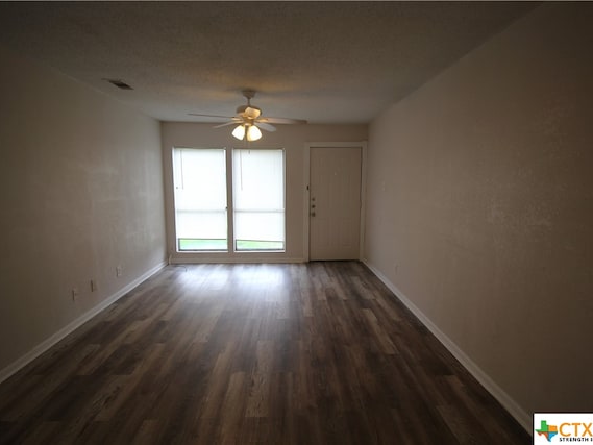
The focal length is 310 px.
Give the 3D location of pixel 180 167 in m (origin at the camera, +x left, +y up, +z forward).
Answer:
(2.01, 0.96, 5.31)

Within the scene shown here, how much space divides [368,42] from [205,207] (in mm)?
3977

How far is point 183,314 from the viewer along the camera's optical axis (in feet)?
11.0

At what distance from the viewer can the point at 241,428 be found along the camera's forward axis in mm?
1799

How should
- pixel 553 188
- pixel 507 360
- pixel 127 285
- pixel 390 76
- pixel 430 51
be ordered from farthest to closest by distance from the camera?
pixel 127 285, pixel 390 76, pixel 430 51, pixel 507 360, pixel 553 188

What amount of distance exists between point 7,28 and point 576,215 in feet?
11.4

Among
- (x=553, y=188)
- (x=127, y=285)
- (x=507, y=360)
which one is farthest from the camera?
(x=127, y=285)

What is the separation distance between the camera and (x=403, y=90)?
335cm

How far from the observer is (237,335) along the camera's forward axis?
2908mm

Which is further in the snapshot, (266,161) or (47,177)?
(266,161)

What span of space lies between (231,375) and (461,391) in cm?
163

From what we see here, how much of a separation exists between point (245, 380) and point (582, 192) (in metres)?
2.29

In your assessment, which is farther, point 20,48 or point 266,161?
point 266,161

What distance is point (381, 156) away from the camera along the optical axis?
15.1 feet

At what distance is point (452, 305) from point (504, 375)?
2.29 ft

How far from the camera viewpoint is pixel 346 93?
344 centimetres

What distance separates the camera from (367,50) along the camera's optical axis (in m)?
2.33

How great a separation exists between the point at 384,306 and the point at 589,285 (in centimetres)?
228

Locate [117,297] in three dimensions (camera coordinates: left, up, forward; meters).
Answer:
(2.20, -0.92, 3.74)

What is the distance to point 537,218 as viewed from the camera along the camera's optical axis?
175 centimetres

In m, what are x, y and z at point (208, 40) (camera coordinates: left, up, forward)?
(0.61, 1.28, 2.14)

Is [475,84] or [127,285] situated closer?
[475,84]

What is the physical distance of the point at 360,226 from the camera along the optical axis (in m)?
5.58
